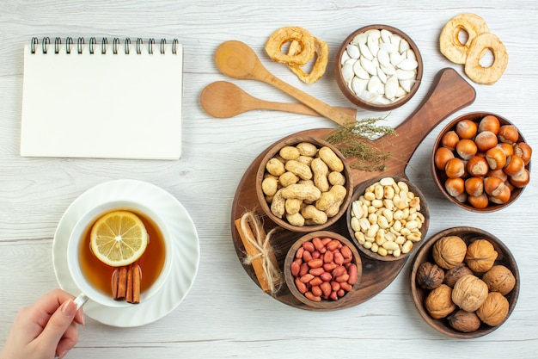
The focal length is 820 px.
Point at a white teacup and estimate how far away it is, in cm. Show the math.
Location: (82, 241)
Endpoints: (69, 269), (169, 232)
Size in the image = √((169 - 69)² + (269 - 232)²) = 107 px
Real size ≈ 10.5 cm
Depth = focal length · real size / size in the image = 820 · 10.5 / 107 = 80.5 cm
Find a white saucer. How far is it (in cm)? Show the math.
Location: (180, 251)
Endpoints: (90, 189), (173, 308)
Size in the image = √((173 - 90)² + (308 - 189)²) = 145 px
Real size ≈ 15.0 cm
Depth = focal length · real size / size in the image = 820 · 15.0 / 145 = 84.8 cm
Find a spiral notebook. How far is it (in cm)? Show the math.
Location: (101, 99)
Endpoints: (22, 99), (180, 97)
Size in the image = √((180 - 22)² + (99 - 97)²) = 158 px
Real size ≈ 17.3 cm
Depth = focal length · real size / size in the image = 820 · 17.3 / 158 = 89.8 cm
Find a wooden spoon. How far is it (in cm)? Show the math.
Location: (245, 102)
Endpoints: (200, 96), (355, 114)
Size in the image = √((355 - 200)² + (114 - 96)²) = 156 px
Real size ≈ 17.3 cm
Depth = focal length · real size / size in the image = 820 · 17.3 / 156 = 90.9 cm
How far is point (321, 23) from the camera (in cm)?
93.8
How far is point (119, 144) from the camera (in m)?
0.90
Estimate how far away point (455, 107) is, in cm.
92.6
